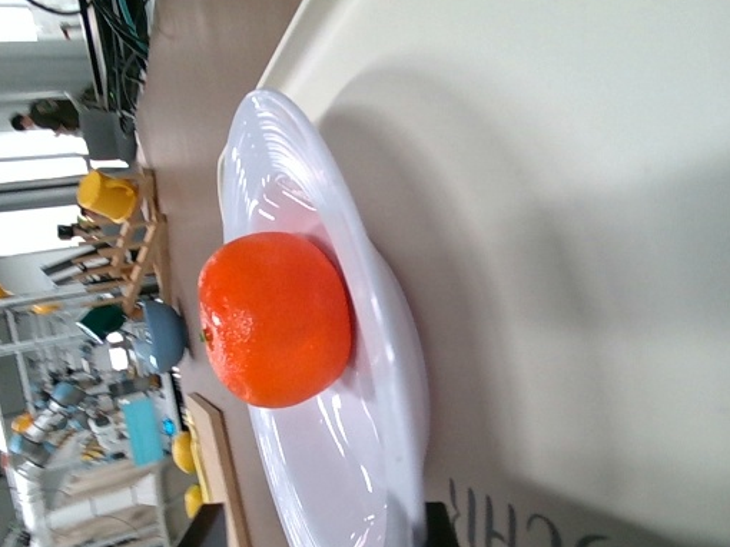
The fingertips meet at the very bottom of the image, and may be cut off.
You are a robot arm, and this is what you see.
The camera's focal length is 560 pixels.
Q1. Compute the depth of the plate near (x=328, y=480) in camera coordinates. Round it.
A1. About 28 cm.

Q2. What is the projected distance from the fingertips to the orange along the approach direction? Round it.
A2. That'd be 5 cm.

Q3. From the wrist cam's point of view, where is the orange relative to the gripper's aim, horizontally and vertically? Round it.
A3. Move 2 cm left and 6 cm up to align with the orange.

